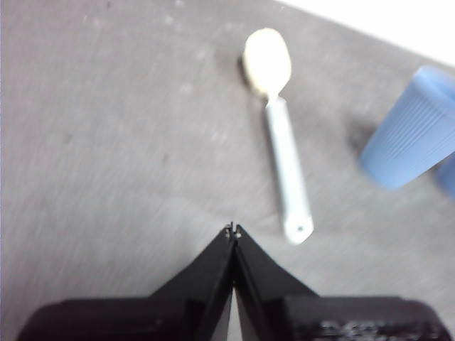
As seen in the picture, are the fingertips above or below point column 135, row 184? below
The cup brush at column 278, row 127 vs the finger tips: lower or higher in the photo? higher
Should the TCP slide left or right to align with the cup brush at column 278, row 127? right
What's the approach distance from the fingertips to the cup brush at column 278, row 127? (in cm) 20
